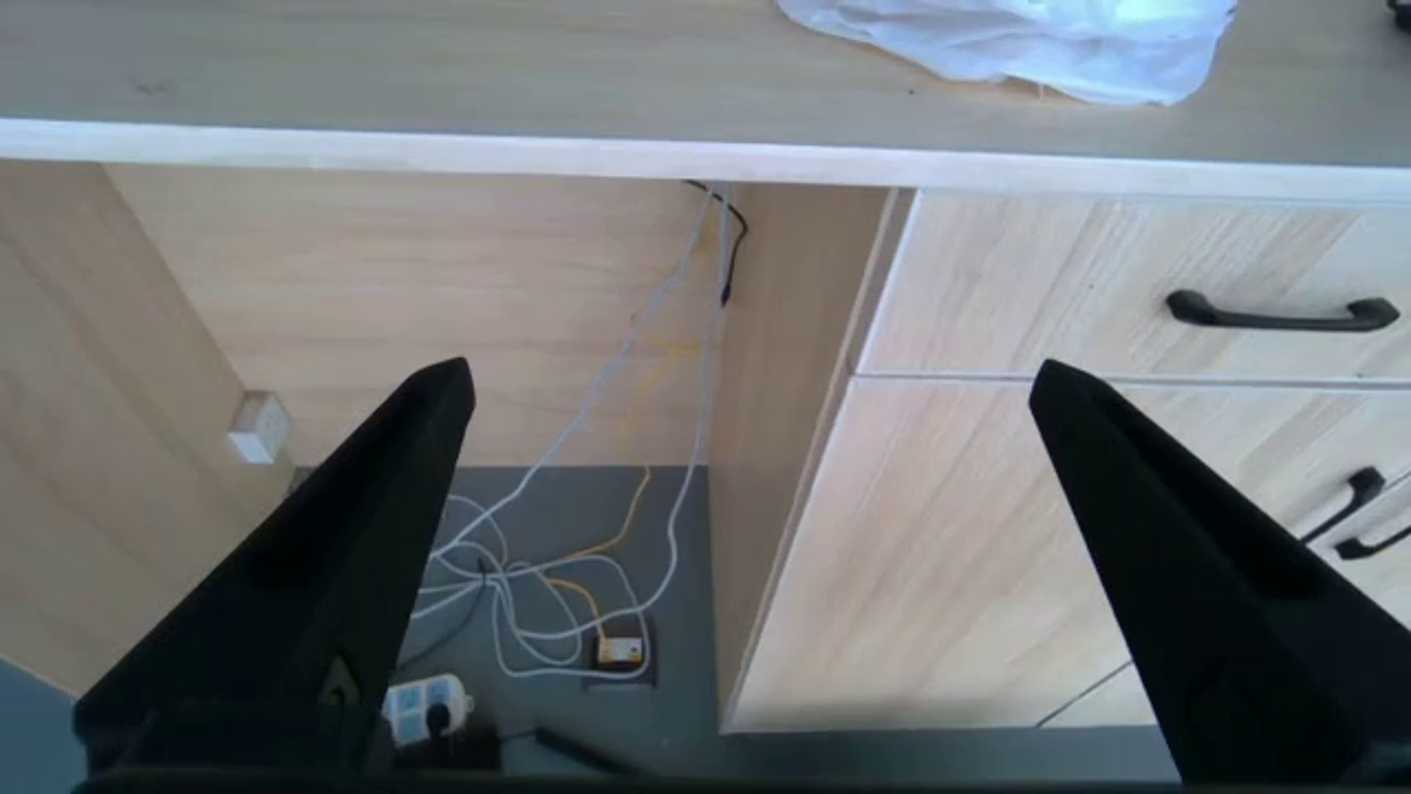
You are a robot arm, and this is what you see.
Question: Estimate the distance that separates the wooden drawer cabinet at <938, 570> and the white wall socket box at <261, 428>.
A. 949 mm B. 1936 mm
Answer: A

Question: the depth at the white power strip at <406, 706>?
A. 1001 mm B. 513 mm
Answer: A

